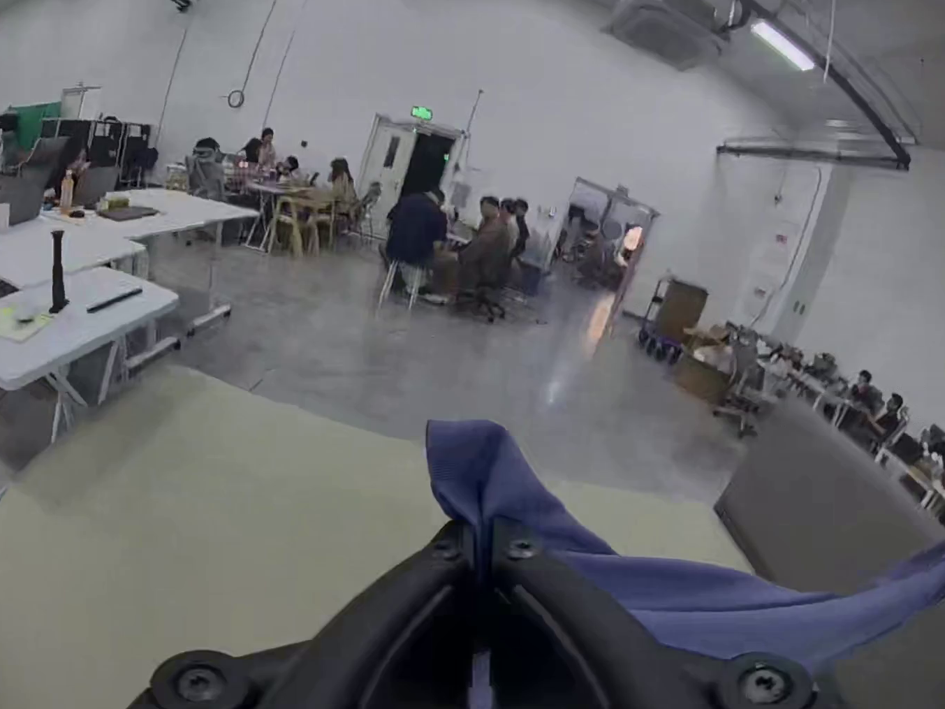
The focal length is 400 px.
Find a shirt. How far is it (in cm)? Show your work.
Pixel: (418, 221)
Opposite edges: (413, 264), (422, 193)
Apparent size = sqrt((422 - 413)**2 + (264 - 193)**2) = 72 px
Real size ~ 63.2 cm
Distance = focal length * real size / apparent size = 400 * 63.2 / 72 = 351.1 cm
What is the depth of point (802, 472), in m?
0.918
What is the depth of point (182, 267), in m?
2.991
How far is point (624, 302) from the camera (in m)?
7.137
